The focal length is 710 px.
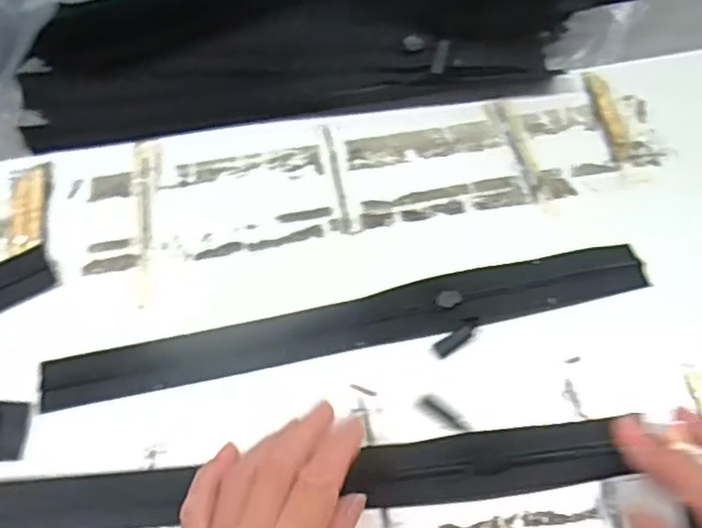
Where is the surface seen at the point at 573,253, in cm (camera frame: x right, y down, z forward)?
(13.6, -0.6, 43.6)

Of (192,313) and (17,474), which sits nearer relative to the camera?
(17,474)

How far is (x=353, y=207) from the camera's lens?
1.492 ft

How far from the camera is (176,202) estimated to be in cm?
45.7

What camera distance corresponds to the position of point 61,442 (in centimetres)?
37.8

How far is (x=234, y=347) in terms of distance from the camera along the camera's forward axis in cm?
40.6

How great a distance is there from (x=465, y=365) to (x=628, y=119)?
0.721 feet

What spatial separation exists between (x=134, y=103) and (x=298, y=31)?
127 mm

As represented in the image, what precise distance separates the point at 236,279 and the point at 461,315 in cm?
13.5

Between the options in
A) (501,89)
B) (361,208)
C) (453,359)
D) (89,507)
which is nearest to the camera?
(89,507)

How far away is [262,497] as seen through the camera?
0.316 meters

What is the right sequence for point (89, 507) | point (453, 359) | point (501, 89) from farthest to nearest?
point (501, 89), point (453, 359), point (89, 507)

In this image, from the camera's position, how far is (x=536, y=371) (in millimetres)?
402

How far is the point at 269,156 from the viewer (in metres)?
0.477

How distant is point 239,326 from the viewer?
0.413 metres

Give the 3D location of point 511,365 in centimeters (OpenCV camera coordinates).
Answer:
(9.1, 5.7, 40.3)

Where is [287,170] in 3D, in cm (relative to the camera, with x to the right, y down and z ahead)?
(-4.2, -6.2, 47.1)

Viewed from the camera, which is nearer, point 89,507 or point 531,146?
point 89,507

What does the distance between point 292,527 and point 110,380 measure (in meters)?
0.154

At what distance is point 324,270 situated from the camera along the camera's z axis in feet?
1.409

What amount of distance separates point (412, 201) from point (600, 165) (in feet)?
0.421

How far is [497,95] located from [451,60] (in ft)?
0.134
